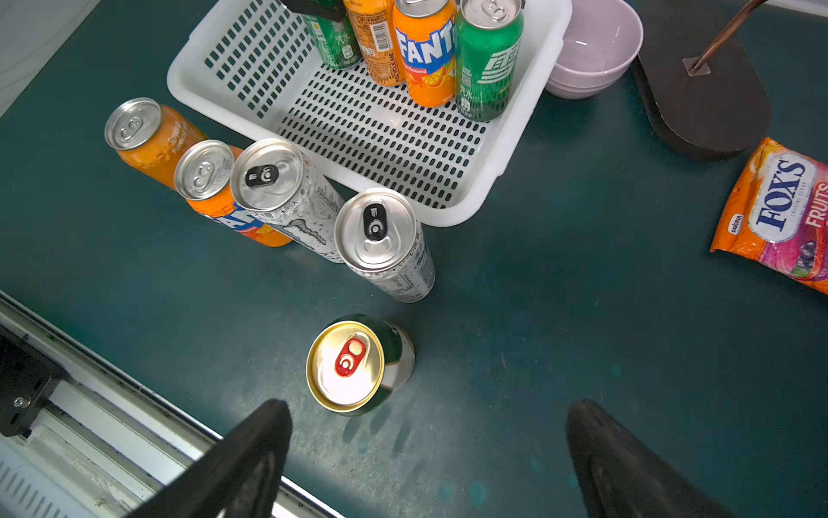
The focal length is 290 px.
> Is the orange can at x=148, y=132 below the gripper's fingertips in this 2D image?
no
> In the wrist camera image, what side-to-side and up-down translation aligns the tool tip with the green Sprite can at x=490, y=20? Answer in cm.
5.9 centimeters right, then 14.7 centimeters up
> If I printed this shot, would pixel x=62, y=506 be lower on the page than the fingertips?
yes
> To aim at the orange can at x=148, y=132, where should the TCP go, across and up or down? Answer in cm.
25.2 centimeters left, then 6.2 centimeters up
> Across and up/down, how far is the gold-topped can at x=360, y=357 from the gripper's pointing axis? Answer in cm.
4.3 centimeters left, then 5.9 centimeters down
